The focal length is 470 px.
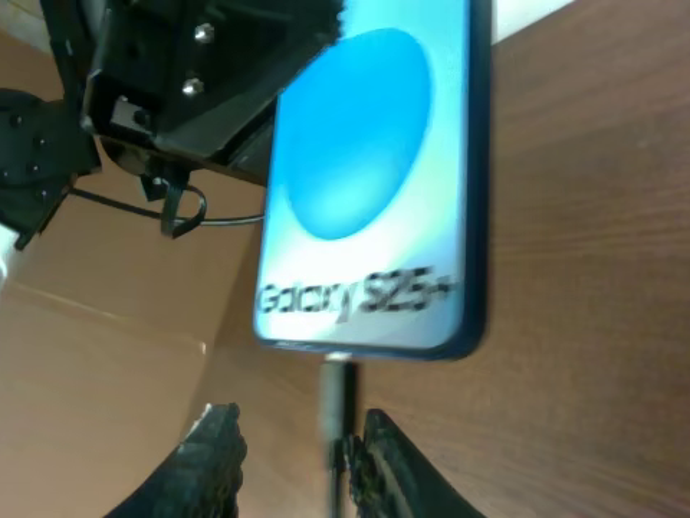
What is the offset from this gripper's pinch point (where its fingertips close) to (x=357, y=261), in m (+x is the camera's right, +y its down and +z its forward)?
(0.012, -0.034, 0.017)

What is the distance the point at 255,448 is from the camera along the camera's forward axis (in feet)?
2.071

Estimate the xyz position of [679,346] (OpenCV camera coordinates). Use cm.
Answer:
(18.3, 4.8, 27.3)

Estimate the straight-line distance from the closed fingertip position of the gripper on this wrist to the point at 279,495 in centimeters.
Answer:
50.9

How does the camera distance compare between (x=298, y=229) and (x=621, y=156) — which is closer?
(x=298, y=229)

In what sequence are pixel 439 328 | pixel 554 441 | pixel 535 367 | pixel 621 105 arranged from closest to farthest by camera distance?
pixel 439 328 < pixel 554 441 < pixel 535 367 < pixel 621 105

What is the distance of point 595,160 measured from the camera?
363 mm

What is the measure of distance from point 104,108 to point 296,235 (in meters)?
0.108

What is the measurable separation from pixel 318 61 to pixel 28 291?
0.846m

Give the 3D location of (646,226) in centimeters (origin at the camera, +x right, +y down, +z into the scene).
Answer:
(19.1, -2.1, 31.3)

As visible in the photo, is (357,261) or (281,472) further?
(281,472)

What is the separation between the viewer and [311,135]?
0.137m

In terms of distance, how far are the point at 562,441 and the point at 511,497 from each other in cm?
5.2

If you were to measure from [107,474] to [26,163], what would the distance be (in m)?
0.822

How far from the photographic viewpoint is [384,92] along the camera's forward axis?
0.117 meters

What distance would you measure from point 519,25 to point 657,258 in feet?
1.004

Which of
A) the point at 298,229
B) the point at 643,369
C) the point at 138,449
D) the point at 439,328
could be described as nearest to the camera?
the point at 439,328

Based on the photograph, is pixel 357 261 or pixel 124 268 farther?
pixel 124 268

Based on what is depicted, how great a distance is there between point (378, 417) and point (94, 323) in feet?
2.903

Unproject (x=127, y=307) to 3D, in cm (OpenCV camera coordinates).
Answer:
(-41.6, 9.2, 85.7)

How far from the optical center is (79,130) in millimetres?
227

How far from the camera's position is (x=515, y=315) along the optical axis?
0.368m

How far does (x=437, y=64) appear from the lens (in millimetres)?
107

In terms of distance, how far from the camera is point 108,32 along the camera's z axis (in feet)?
0.569

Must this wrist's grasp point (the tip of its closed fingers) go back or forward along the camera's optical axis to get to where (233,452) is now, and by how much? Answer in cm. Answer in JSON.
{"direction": "back", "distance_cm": 1.7}

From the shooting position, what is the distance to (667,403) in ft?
0.876

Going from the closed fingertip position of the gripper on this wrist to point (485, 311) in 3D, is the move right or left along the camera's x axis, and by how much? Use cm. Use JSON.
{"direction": "right", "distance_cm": 3.5}
